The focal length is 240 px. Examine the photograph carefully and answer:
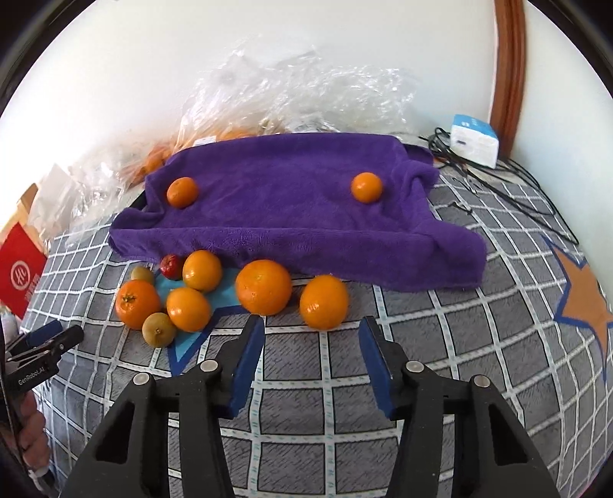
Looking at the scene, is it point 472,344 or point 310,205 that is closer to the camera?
point 472,344

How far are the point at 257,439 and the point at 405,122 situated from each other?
18.07 inches

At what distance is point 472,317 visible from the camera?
14.2 cm

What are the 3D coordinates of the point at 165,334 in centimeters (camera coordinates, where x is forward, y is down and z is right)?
(13.9, 5.3, -10.4)

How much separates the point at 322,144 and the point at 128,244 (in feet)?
0.89

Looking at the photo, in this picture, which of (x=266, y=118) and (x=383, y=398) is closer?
(x=383, y=398)

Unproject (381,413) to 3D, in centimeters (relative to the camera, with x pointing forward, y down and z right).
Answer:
(11.3, 8.9, 4.1)

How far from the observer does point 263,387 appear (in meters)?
0.13

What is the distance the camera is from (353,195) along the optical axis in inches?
9.10

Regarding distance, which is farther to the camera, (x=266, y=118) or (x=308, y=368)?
(x=266, y=118)

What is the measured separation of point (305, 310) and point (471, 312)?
0.12m

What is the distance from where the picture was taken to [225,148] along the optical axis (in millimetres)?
310

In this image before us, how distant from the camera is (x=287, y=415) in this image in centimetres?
11.6

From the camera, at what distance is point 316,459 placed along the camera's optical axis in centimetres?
9.6

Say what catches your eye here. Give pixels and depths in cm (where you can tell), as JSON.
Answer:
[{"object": "purple towel", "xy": [291, 207], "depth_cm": 23.3}, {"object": "small red fruit", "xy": [171, 265], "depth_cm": 18.0}, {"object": "orange star", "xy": [586, 303]}]

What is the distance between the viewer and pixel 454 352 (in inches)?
5.10

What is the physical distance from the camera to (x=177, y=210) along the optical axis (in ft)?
0.83

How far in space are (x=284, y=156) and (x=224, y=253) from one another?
194mm
